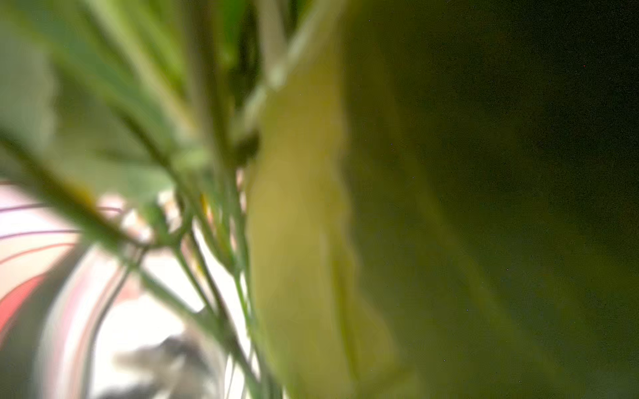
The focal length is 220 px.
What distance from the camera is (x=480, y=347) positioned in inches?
2.38

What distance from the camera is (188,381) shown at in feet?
0.26

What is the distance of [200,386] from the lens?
0.614 ft

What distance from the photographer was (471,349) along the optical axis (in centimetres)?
7.0

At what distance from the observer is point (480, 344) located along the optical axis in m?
0.06

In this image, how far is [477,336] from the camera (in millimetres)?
60

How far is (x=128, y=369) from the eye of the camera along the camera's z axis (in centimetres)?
20.4

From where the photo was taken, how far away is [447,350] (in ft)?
0.27

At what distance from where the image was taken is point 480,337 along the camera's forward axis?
0.197 ft
